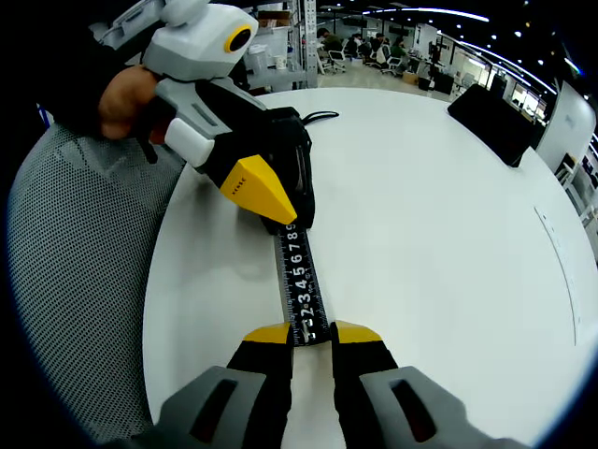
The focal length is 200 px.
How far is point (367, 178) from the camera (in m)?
0.20
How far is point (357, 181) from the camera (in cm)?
20.1
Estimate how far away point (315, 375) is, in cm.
10.5
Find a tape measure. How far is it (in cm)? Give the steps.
Pixel: (300, 289)
Edges: (281, 289), (317, 280)
Size in the image = √((317 − 281)² + (289 − 280)²) = 37 px
True size ≈ 2.5 cm
Depth = focal length × true size / size in the image = 200 × 2.5 / 37 = 13.5 cm
